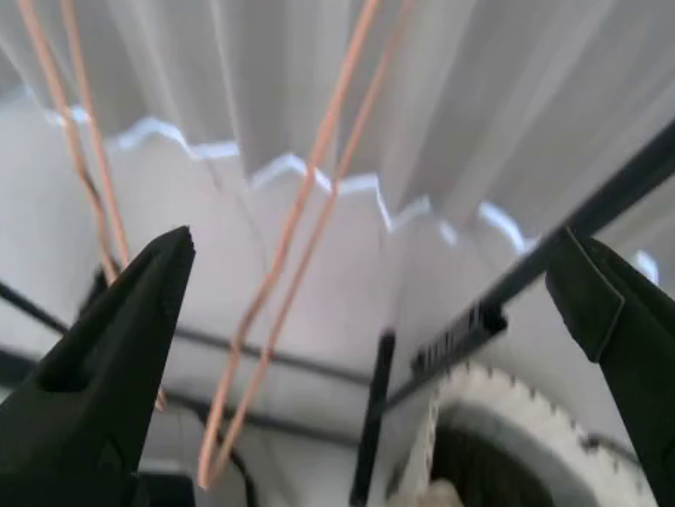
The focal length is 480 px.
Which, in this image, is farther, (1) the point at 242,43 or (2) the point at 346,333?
(2) the point at 346,333

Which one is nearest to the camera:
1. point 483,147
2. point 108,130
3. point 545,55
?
point 545,55

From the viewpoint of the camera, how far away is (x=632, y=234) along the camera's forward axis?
1.17 meters

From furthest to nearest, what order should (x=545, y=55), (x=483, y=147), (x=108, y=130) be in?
(x=108, y=130), (x=483, y=147), (x=545, y=55)

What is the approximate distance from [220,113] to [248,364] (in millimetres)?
632

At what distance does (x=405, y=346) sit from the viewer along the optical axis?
117.5 centimetres

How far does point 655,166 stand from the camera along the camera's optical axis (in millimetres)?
244

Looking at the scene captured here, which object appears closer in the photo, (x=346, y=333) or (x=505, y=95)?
(x=505, y=95)

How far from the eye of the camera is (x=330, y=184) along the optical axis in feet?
4.32

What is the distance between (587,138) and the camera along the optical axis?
945 millimetres

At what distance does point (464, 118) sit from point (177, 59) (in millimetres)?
636

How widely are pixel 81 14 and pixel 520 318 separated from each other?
1239 mm

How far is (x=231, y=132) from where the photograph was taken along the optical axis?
1282mm

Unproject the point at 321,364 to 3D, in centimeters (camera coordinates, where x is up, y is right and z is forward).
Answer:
(-26.2, -4.2, 113.2)

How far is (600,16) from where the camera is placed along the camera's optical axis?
710 millimetres

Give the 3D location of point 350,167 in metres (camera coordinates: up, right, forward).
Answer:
(0.228, 0.031, 1.258)

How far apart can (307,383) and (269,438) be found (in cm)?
14.7

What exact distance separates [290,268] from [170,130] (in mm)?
525

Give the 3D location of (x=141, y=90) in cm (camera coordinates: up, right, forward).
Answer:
(42.2, -51.1, 122.0)

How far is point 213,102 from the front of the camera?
117.6cm

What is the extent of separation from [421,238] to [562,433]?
26.22 inches

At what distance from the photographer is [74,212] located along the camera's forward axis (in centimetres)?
122.7

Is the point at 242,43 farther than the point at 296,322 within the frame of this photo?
No
